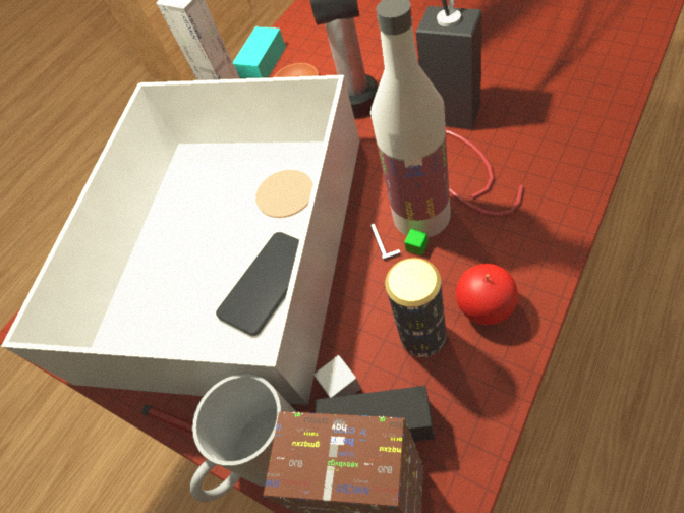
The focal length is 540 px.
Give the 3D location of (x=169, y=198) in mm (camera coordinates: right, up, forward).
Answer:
(-254, 85, 813)

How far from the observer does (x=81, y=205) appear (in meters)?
0.676

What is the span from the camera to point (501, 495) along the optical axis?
1.166 m

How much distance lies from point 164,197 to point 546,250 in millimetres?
547

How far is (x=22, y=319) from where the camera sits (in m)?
0.598

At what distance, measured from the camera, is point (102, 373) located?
0.612 metres

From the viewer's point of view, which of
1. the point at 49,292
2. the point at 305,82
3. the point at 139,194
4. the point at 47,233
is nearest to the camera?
the point at 49,292

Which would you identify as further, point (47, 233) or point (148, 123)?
point (47, 233)

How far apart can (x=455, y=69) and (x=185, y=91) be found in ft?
1.234

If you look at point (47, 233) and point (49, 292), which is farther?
point (47, 233)

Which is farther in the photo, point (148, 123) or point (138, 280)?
point (148, 123)

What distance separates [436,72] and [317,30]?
0.356m

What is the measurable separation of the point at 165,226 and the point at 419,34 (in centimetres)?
43.7

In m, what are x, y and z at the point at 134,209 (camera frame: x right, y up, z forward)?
(-0.289, 0.066, 0.774)

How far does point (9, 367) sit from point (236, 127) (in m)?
1.250

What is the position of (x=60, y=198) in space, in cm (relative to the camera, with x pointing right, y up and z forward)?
(-99.4, 20.4, 197.3)

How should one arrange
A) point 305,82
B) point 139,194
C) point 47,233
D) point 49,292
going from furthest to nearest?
point 47,233
point 139,194
point 305,82
point 49,292

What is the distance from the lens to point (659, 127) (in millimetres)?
1607

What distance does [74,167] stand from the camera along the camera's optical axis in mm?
2051

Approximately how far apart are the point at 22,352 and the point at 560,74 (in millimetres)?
791

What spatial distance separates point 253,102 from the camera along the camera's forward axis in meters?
0.768

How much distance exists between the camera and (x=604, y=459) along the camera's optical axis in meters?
1.158

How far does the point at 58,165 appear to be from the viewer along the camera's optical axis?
81.70 inches
